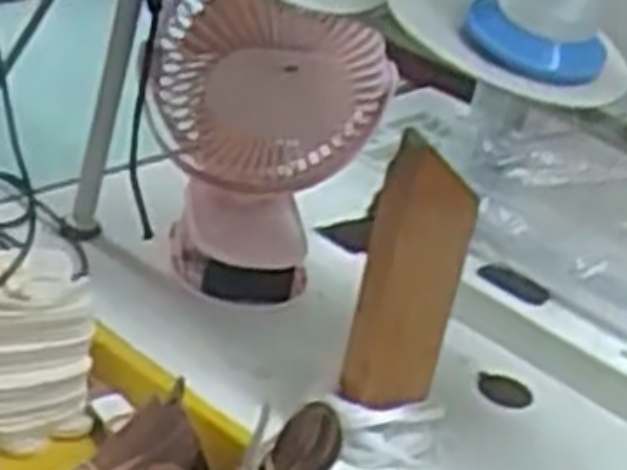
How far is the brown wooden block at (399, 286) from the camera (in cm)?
65.4
